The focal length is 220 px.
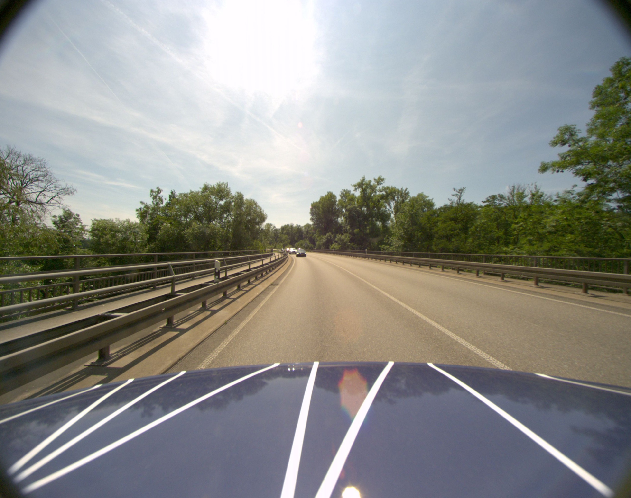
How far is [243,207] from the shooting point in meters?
36.3

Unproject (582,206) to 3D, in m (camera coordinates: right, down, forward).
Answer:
(14.05, -2.37, 11.71)

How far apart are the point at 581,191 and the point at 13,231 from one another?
26353mm

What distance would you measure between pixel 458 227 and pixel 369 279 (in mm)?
36956

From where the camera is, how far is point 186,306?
415 centimetres

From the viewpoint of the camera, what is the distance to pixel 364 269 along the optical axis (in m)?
16.4

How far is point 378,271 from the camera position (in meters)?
14.8

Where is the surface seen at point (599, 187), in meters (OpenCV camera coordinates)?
(13.88, -3.14, 10.86)

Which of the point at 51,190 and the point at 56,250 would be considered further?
the point at 51,190

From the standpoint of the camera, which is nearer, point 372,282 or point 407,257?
point 372,282

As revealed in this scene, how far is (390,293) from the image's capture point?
26.0ft

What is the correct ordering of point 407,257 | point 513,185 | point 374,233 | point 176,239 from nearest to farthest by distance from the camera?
point 407,257, point 176,239, point 513,185, point 374,233

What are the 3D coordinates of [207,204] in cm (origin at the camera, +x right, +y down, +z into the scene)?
(-1622, -692, 3296)

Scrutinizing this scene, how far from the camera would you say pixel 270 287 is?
9714 mm

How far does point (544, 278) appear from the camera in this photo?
6959 mm

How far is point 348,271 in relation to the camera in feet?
49.0

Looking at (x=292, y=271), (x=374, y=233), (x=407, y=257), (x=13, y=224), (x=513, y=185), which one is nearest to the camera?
(x=13, y=224)

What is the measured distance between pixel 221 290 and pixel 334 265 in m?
15.0

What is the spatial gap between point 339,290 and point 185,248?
32.6 meters

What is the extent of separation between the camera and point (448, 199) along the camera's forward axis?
38.0 m

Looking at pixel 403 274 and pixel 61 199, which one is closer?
pixel 403 274

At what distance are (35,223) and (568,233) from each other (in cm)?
2783

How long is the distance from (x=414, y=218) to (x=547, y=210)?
92.1 feet
